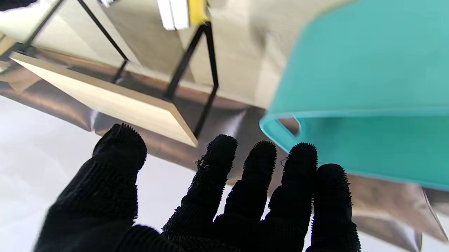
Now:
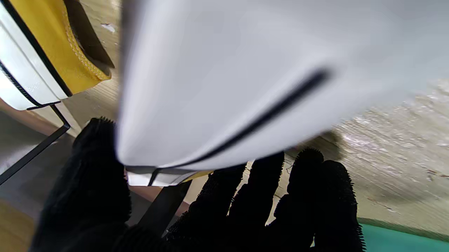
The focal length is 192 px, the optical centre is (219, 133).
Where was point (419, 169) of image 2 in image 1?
out of view
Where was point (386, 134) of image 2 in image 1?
out of view
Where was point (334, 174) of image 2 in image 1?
on the gripper
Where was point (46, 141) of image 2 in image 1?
[119, 72]
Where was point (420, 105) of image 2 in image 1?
out of view
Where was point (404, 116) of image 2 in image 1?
out of view
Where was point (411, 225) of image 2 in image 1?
out of view
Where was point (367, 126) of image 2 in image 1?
out of view
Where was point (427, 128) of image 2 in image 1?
out of view
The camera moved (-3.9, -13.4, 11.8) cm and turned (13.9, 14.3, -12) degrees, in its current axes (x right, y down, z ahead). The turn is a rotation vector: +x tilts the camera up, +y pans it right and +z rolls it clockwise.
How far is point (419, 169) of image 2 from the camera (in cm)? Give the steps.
Match in image 1: out of view, so can't triangulate
Estimated depth: about 9.9 cm
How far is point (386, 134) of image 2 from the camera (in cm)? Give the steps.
Match in image 1: out of view, so can't triangulate
Estimated depth: about 9.3 cm
